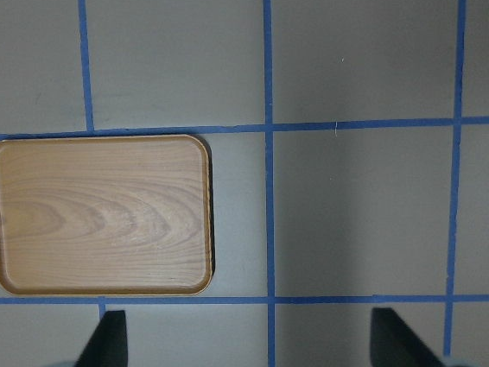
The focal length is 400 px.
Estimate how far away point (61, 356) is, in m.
0.588
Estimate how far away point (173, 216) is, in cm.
55.0
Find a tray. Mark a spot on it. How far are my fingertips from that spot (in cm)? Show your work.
Where the fingertips would meet: at (245, 318), depth ≈ 16.0 cm
Tray: at (98, 216), depth ≈ 55.6 cm
Ahead = object depth - fingertip depth = 55.6 - 16.0 = 39.6 cm
Right of the fingertips ≈ -17.6 cm
Down from the fingertips ≈ 0.2 cm
Distance = sqrt(ahead^2 + right^2 + down^2) = sqrt(39.6^2 + (-17.6)^2 + 0.2^2) = 43.3 cm
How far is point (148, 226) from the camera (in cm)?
55.4
